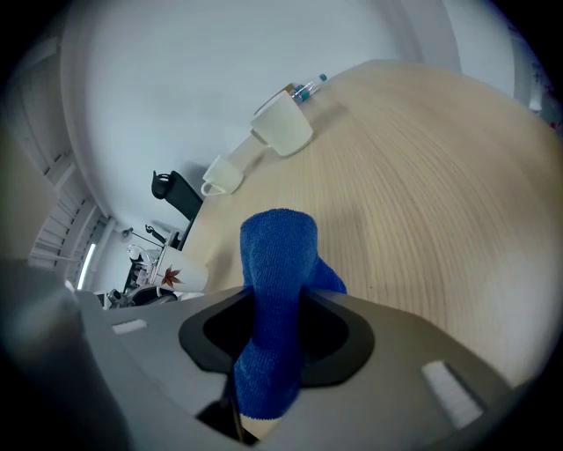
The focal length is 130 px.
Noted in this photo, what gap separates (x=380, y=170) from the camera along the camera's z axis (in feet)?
0.365

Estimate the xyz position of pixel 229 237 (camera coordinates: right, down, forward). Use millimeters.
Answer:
(-101, 29, 251)

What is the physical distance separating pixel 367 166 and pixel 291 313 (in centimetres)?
15.6

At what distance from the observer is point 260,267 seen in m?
0.089

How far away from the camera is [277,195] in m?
0.208

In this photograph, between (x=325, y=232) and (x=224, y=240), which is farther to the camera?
(x=224, y=240)

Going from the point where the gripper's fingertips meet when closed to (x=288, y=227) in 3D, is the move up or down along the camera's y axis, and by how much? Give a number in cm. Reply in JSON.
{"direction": "up", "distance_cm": 5.0}

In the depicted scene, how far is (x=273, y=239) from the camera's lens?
94mm

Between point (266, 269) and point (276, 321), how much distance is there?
3.5cm

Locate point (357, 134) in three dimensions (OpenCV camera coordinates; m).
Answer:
(0.107, -0.124, 0.151)

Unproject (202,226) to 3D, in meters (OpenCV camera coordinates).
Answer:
(-0.268, 0.014, 0.421)

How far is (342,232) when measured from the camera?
0.114m

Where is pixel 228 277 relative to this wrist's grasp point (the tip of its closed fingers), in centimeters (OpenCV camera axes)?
(-7.5, 3.3, 8.5)

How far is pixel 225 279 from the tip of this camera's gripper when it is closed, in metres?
0.125

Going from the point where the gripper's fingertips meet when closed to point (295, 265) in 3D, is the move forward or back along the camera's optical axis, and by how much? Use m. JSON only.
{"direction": "back", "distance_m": 0.019}

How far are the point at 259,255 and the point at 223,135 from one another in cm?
93.2

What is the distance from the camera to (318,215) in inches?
5.52

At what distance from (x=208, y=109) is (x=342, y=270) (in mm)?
971

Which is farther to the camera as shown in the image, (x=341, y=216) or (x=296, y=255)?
(x=341, y=216)

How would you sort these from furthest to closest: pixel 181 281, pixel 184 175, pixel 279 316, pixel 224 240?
1. pixel 184 175
2. pixel 224 240
3. pixel 181 281
4. pixel 279 316

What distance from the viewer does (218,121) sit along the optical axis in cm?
65.0

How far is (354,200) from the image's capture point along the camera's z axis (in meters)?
0.119

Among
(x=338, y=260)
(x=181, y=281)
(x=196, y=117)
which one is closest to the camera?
(x=338, y=260)

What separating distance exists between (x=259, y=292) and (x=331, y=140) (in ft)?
0.738

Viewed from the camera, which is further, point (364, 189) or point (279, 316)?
point (364, 189)

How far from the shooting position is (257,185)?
0.277 meters

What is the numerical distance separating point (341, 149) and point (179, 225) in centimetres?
241.4
